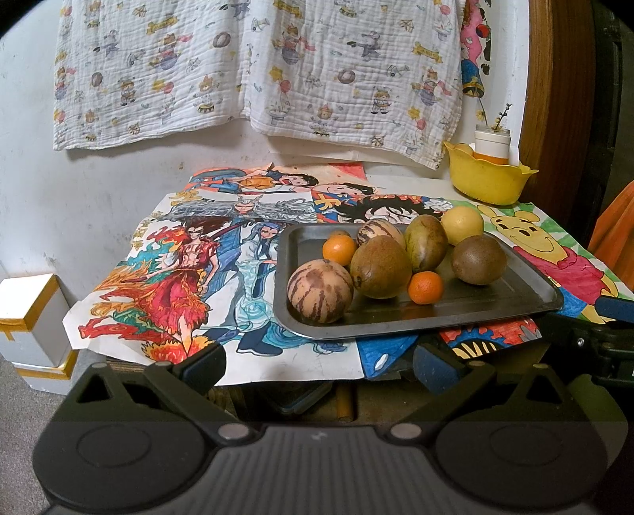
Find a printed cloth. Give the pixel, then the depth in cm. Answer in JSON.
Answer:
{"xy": [258, 67], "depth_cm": 42.9}

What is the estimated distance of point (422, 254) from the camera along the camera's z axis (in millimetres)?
289

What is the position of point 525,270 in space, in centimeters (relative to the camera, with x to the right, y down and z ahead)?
(25.0, -0.5, 29.5)

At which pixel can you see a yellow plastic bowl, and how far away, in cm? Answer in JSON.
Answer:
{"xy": [487, 178], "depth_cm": 48.3}

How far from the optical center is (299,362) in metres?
0.199

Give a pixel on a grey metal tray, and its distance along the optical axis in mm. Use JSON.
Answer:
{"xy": [527, 295], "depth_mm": 267}

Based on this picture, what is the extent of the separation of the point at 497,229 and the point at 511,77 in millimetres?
475

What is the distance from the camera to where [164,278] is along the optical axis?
279mm

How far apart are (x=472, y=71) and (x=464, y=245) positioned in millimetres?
546

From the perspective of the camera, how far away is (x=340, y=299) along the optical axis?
0.707ft

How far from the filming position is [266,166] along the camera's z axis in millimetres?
602

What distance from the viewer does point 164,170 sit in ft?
1.869

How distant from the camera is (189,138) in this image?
1.778 feet

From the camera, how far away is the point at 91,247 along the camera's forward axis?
63.8 centimetres

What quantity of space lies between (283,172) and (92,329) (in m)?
0.501

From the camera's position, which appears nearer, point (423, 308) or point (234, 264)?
point (423, 308)

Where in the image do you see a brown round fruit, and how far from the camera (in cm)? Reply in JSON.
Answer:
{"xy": [478, 260], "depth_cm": 26.4}

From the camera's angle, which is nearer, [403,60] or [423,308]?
[423,308]

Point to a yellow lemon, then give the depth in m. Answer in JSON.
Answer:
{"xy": [462, 225], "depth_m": 0.337}

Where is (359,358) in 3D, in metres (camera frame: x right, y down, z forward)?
(0.028, 0.060, 0.204)

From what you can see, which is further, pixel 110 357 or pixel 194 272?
pixel 194 272

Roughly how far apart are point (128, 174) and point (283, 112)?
0.393 meters
